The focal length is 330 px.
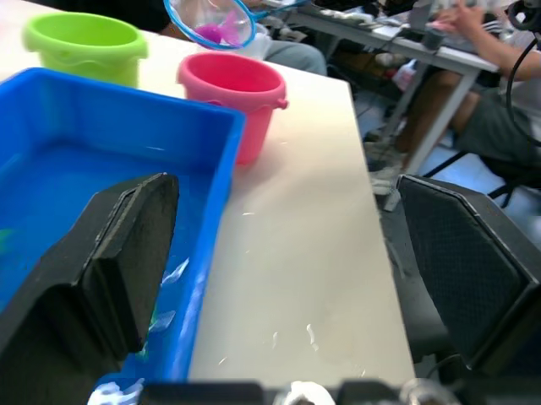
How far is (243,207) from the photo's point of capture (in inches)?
12.92

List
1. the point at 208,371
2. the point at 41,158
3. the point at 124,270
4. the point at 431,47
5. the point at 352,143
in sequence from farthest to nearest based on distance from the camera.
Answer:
the point at 431,47 → the point at 352,143 → the point at 41,158 → the point at 208,371 → the point at 124,270

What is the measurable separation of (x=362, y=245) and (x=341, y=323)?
0.323 feet

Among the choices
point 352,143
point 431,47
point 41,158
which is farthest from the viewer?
point 431,47

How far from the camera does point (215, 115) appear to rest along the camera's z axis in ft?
0.977

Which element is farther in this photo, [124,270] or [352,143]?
[352,143]

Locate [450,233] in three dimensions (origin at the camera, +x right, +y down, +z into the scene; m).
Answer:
(0.040, 0.007, 0.073)

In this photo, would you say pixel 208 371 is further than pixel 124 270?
Yes

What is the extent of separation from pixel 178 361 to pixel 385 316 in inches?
7.48

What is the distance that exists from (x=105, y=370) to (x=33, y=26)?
0.389 m

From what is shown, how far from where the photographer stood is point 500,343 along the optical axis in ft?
0.206

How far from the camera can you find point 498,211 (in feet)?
0.226

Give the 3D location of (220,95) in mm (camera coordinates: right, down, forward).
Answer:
(-45, -97, 306)

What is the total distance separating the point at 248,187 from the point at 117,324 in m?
0.291

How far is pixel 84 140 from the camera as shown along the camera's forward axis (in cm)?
31.8

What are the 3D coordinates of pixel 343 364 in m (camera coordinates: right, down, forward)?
(0.051, 0.112, 0.225)

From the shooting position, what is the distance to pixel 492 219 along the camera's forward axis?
6.6 cm

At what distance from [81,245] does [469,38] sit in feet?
4.615

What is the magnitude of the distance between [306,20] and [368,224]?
3.261 feet

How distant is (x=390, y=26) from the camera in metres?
1.195

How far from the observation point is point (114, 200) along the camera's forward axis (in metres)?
0.069

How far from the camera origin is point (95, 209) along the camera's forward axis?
0.218 feet

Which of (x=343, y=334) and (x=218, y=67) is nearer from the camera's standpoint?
(x=343, y=334)
